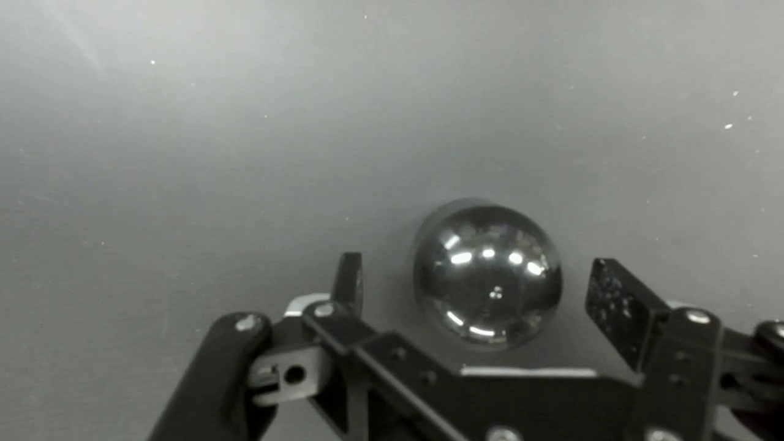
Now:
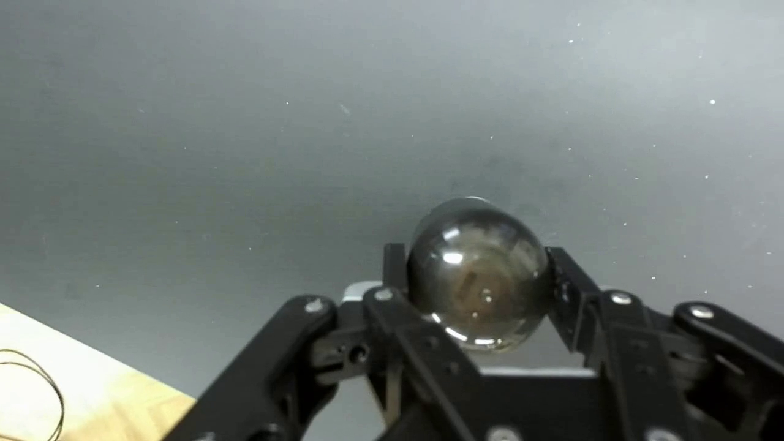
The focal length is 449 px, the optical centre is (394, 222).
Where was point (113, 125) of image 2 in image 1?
out of view
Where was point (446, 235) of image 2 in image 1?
moved
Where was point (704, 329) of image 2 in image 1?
on the gripper
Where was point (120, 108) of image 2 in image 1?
out of view
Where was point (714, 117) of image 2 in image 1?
out of view
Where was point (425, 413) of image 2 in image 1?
on the gripper
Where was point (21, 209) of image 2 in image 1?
out of view
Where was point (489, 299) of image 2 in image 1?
moved
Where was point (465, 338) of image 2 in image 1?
moved
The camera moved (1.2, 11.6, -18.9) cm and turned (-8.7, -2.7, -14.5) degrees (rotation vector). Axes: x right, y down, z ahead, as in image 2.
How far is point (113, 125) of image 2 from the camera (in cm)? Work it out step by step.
Same point in image 1: out of view, so can't triangulate
Depth by eye ~ 43.3 cm
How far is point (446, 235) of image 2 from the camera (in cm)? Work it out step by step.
Same point in image 1: it moved, so can't triangulate
Depth by eye ~ 16.0 cm
